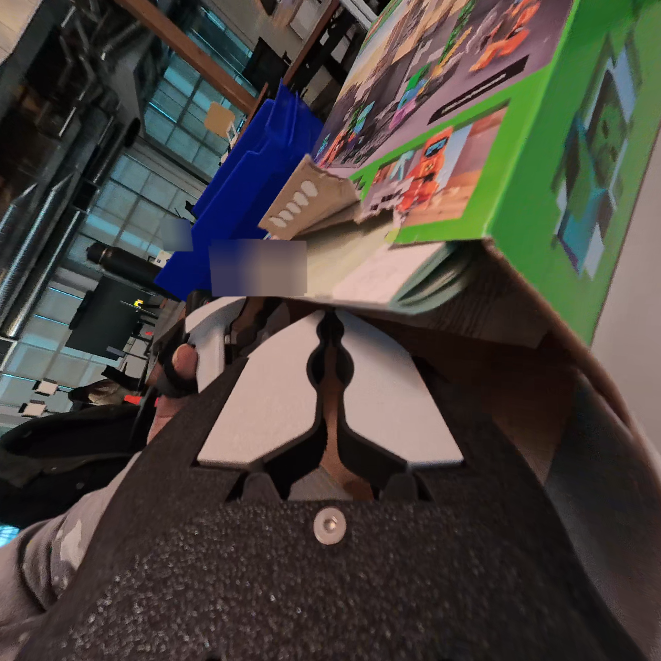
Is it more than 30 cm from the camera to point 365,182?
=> nope
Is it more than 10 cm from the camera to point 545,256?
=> nope
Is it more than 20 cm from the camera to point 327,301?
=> nope
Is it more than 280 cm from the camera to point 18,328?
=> yep
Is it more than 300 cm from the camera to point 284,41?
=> yep
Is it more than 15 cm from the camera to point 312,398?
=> nope
